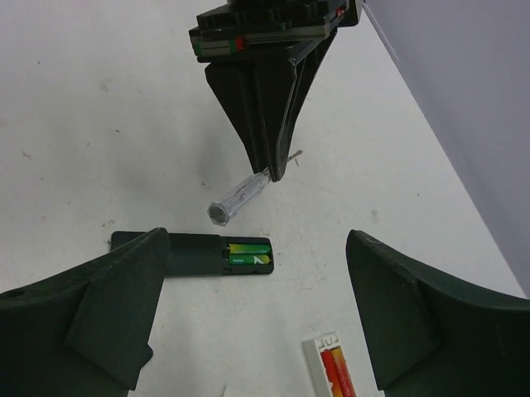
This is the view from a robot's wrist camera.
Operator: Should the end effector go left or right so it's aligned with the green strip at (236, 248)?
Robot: Left
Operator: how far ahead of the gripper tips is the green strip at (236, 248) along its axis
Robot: 8.0 cm
